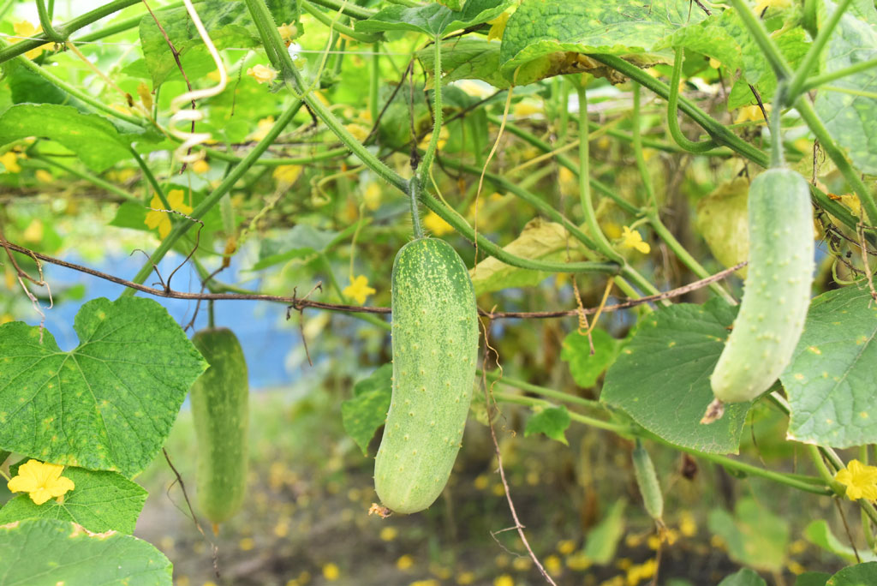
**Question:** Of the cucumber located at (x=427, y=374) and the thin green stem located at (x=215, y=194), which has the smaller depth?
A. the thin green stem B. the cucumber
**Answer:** B.

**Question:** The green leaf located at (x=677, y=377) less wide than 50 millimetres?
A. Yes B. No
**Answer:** B.

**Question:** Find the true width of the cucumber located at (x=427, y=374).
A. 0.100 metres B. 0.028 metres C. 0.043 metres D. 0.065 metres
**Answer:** C.

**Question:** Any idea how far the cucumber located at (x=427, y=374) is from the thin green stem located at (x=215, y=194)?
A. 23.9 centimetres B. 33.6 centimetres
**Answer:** A.

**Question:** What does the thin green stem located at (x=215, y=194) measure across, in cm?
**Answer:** 0.7 centimetres

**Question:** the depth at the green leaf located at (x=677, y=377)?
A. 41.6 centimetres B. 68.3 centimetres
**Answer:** B.

